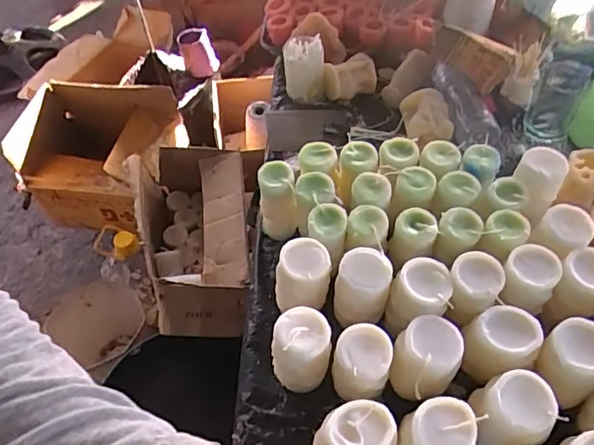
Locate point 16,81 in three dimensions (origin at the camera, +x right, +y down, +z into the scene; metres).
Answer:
(-0.953, -0.479, 1.827)

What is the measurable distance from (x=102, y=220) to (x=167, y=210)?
0.571ft

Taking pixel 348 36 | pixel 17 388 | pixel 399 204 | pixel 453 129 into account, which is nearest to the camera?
pixel 17 388

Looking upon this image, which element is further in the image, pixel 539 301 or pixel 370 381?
pixel 539 301

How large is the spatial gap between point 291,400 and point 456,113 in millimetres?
516

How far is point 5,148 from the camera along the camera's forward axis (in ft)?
4.141

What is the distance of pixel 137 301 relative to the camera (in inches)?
48.69

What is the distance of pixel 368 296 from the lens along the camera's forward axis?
596mm

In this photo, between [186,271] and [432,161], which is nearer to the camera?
[432,161]

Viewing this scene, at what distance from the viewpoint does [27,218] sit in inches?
61.85

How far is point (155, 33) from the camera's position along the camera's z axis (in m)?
1.671

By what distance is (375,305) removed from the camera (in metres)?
0.614

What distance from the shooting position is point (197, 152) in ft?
3.892

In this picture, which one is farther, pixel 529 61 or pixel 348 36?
pixel 348 36

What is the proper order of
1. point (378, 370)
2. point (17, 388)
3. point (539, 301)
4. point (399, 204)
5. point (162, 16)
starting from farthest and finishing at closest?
point (162, 16) > point (399, 204) > point (539, 301) > point (378, 370) > point (17, 388)

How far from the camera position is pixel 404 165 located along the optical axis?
0.706 metres

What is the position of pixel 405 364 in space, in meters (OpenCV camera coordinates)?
(0.113, 0.147, 0.551)

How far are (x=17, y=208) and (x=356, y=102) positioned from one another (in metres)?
1.157

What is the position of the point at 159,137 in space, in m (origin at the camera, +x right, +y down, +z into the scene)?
(-0.351, -0.218, 1.373)

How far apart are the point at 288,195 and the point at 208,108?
882mm

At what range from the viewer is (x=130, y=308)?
4.068ft

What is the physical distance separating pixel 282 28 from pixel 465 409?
75.0 centimetres

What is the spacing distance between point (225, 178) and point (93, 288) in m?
0.433
